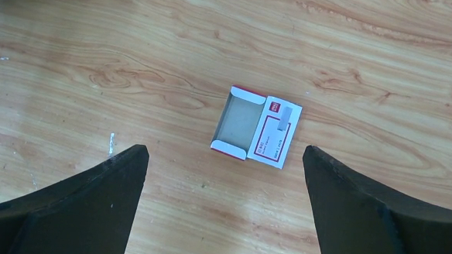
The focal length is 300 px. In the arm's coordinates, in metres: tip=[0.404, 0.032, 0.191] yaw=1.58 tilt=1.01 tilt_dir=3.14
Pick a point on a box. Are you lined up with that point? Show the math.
Box: at (257, 132)
Going straight down, the gripper lands at: (228, 155)
Offset right in the picture: about 0.030 m
Offset up in the picture: about 0.023 m
Picture right, in the arm's axes = (cos(yaw), sin(yaw)) = (cos(1.58), sin(1.58)) = (-0.009, 1.000)
Picture up, in the arm's axes = (-sin(yaw), cos(yaw)) = (-1.000, -0.009)
Move = offset right * picture right + offset up * picture up = 0.030 * (-0.009, 1.000) + 0.023 * (-1.000, -0.009) = (-0.023, 0.030) m
Target = tip + move = (0.404, 0.032) + (-0.023, 0.030) = (0.381, 0.062) m
Length of the move = sqrt((-0.023)^2 + 0.030^2) = 0.038 m
Lined up (within 0.02 m)? 0.038 >= 0.02, so no
